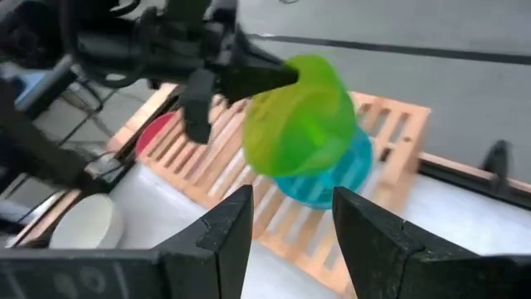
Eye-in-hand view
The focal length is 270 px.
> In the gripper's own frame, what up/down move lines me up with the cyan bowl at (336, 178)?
down: 3.4 inches
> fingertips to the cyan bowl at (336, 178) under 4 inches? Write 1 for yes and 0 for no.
0
